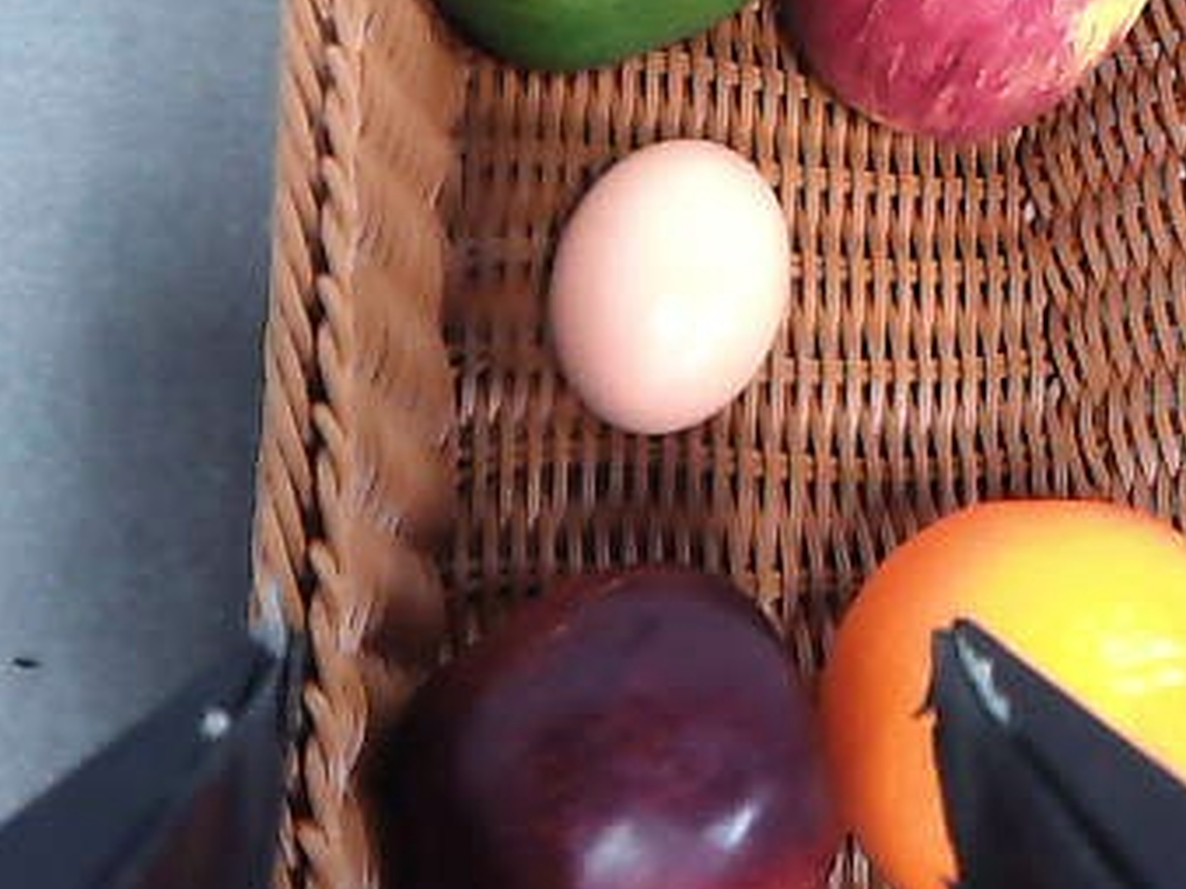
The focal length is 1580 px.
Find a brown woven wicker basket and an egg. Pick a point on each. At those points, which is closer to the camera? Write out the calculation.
Brown woven wicker basket: pixel (1100, 302), depth ≈ 33.3 cm
Egg: pixel (673, 278), depth ≈ 28.4 cm
Comparison: 28.4 < 33.3
Answer: egg
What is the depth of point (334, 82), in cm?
26.6
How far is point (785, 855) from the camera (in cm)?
23.0
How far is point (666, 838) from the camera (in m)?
0.223
